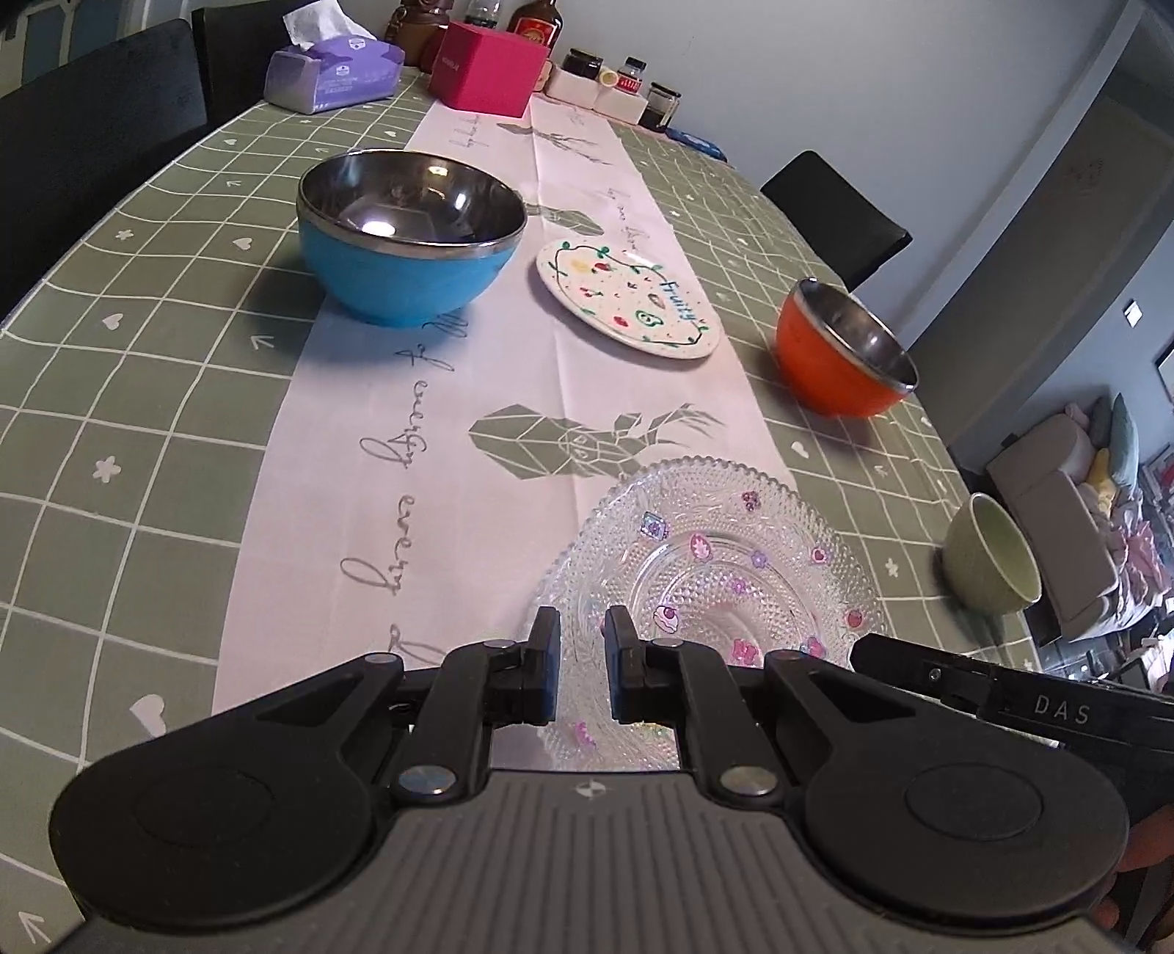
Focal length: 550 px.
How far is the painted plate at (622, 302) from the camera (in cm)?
40.4
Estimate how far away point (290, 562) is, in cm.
18.3
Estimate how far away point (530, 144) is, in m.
0.572
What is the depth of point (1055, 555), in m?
1.761
